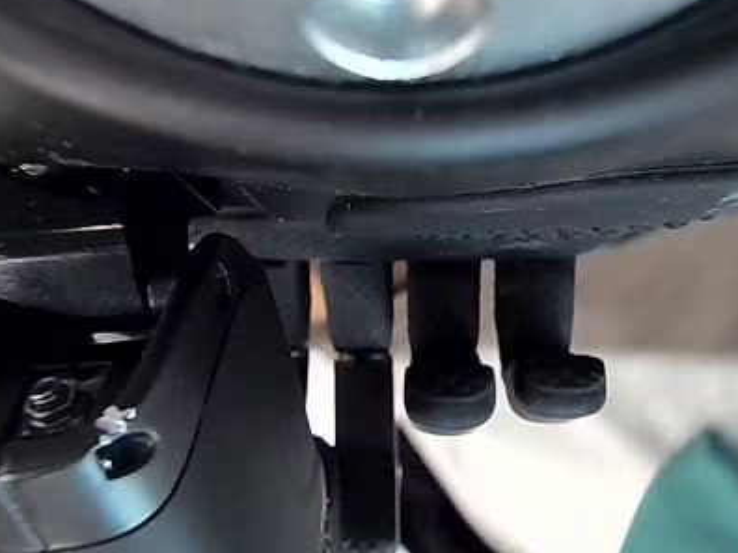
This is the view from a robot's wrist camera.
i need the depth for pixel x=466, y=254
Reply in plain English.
Pixel x=466, y=254 appears at a camera distance of 106 mm.
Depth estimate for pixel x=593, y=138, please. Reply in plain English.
From the viewpoint of this photo, pixel x=593, y=138 is 50 mm away.
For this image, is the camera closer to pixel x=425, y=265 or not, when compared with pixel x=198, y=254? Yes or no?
No.
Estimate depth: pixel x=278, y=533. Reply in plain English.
The estimated depth of pixel x=278, y=533 from the camera is 68 mm.
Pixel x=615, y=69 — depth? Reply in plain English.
In this image, the depth of pixel x=615, y=69 is roughly 49 mm.
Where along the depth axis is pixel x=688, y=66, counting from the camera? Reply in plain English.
In this image, the depth of pixel x=688, y=66 is roughly 49 mm.
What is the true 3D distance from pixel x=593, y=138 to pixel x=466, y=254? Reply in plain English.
The vector from pixel x=593, y=138 to pixel x=466, y=254 has a length of 56 mm.
